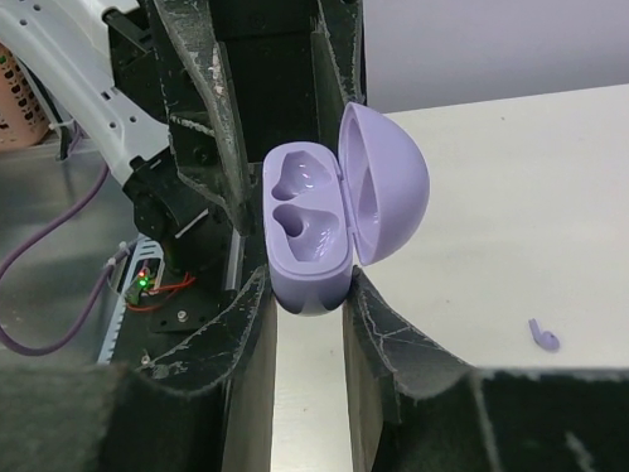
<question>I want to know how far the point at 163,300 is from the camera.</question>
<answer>The z-distance from the camera to the point at 163,300 is 51.2 cm.</answer>
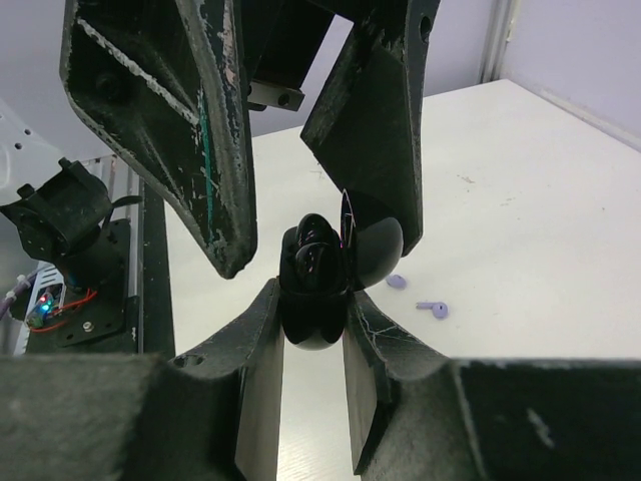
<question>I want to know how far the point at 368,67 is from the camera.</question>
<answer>The z-distance from the camera to the point at 368,67 is 14.0 cm.</answer>
